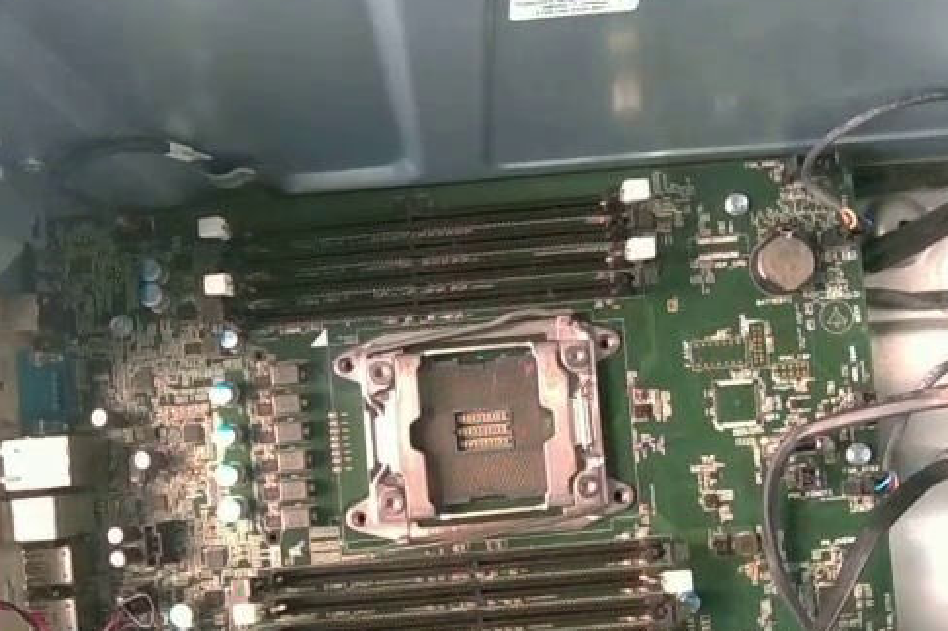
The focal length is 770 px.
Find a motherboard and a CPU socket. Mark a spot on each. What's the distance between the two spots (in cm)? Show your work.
Motherboard: at (413, 452), depth: about 27.3 cm
CPU socket: at (481, 415), depth: about 27.9 cm
Difference in the image plane: about 2.8 cm
Depth difference = 27.9 - 27.3 = 0.6 cm
Total distance = sqrt(difference in the image plane^2 + depth difference^2) = sqrt(2.8^2 + 0.6^2) = 2.9 cm
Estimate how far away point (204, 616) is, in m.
0.28
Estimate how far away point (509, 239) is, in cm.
27.9
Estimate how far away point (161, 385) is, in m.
0.28
